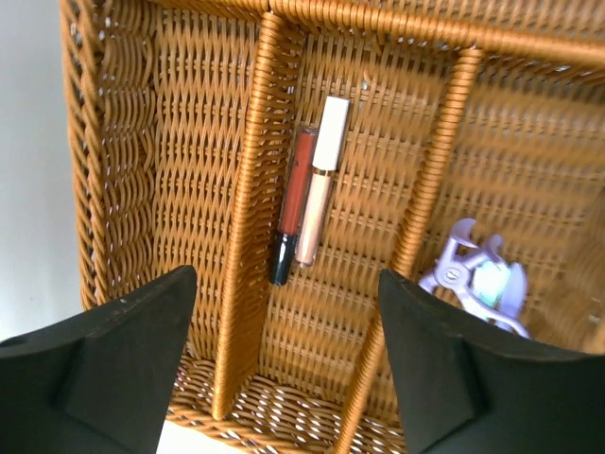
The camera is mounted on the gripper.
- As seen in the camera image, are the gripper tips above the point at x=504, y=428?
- Yes.
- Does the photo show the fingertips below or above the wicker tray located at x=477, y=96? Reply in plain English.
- In the photo, the fingertips are below the wicker tray located at x=477, y=96.
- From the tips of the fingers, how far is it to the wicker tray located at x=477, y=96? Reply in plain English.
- Around 0.137 metres, I'd say.
